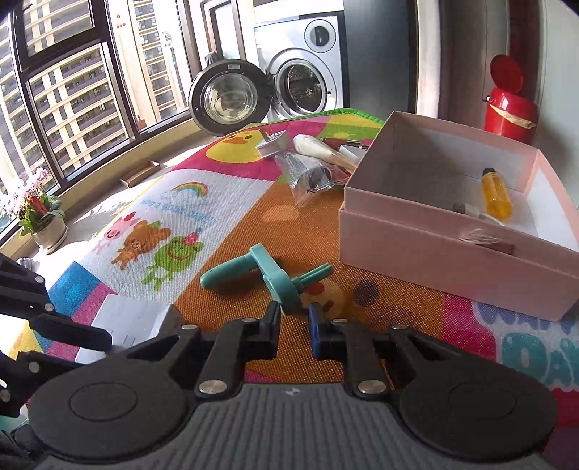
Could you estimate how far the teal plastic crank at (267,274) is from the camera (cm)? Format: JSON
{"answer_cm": 15.6}

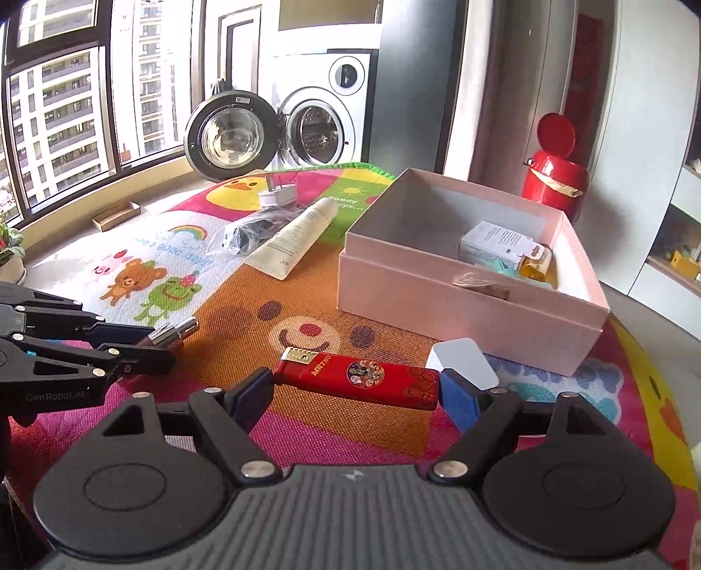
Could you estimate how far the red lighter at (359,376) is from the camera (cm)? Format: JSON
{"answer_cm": 12.8}

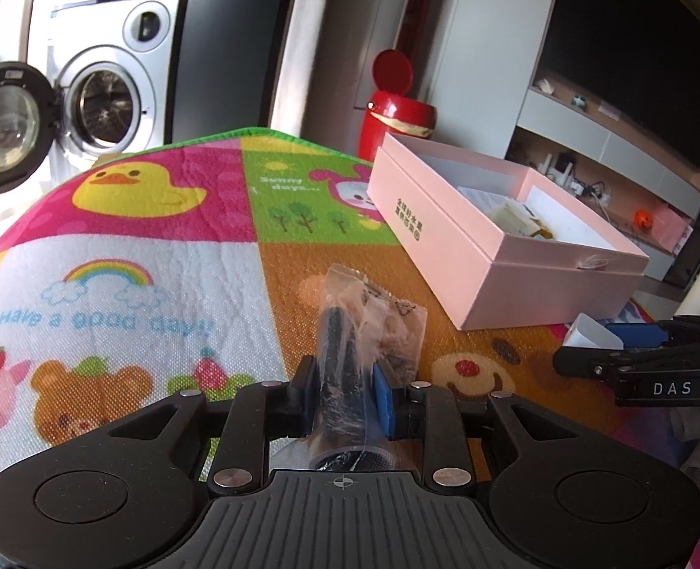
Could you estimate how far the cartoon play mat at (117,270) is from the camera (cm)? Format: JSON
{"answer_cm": 18.7}

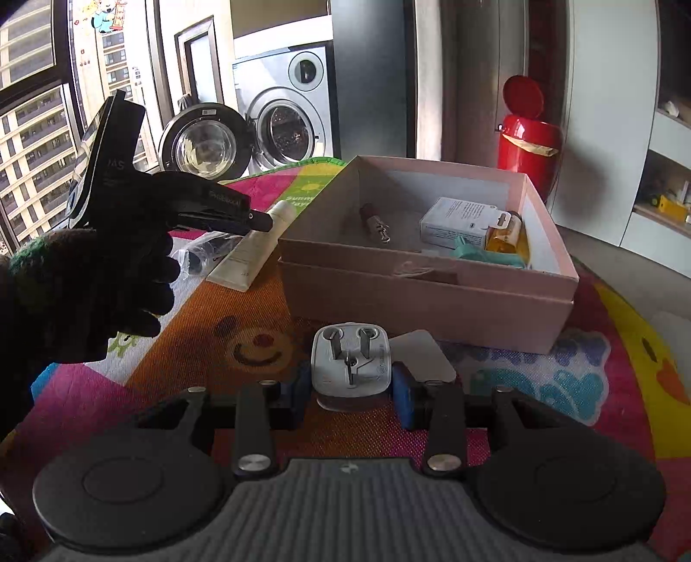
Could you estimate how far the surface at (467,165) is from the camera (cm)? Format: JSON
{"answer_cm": 31.7}

